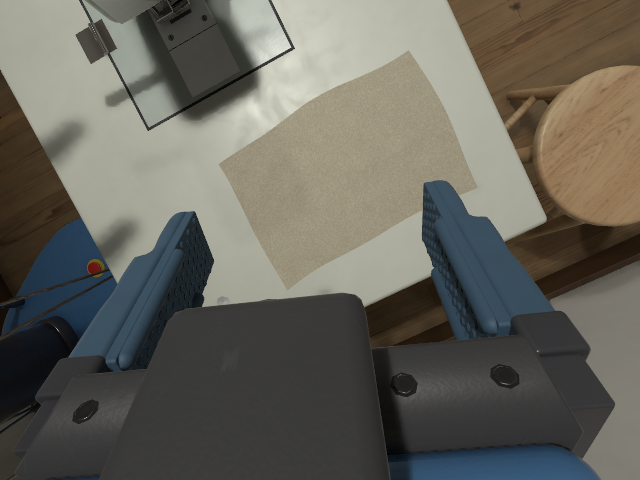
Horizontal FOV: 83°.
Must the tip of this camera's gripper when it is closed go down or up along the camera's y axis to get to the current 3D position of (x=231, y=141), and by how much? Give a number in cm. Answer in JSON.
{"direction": "up", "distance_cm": 10.2}

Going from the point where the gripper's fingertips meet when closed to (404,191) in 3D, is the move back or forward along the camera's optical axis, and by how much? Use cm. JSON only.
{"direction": "forward", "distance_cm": 23.6}

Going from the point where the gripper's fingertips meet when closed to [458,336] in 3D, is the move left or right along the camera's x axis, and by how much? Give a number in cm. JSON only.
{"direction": "right", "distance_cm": 4.7}

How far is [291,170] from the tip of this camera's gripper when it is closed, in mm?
253

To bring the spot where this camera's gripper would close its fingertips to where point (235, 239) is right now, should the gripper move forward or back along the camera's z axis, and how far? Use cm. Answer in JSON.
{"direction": "forward", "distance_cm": 25.4}

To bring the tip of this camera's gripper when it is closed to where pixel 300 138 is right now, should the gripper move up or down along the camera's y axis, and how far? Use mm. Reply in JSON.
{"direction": "up", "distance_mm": 104}

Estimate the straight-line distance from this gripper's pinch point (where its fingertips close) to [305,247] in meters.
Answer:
0.250

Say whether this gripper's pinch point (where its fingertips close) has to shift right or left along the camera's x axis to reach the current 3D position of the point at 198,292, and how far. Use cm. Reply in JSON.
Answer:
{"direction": "left", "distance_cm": 4.5}

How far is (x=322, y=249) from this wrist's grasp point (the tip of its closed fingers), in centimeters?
24.9

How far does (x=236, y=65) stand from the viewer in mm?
392

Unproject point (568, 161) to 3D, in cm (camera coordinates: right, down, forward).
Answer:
(46.2, -14.6, 67.6)

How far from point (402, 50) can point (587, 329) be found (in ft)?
2.618

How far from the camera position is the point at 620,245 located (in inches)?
43.04

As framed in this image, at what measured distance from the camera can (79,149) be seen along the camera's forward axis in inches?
16.24

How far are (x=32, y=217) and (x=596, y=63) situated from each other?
6.049ft

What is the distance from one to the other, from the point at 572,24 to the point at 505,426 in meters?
1.392

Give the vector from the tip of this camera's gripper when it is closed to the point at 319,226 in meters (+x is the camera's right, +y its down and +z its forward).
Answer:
(0.003, -0.008, 0.245)

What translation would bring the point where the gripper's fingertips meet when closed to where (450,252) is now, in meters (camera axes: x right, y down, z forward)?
(0.044, 0.011, -0.047)

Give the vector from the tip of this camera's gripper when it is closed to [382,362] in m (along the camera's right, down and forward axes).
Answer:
(0.016, 0.031, -0.088)

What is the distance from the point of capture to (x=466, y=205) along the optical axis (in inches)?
15.43
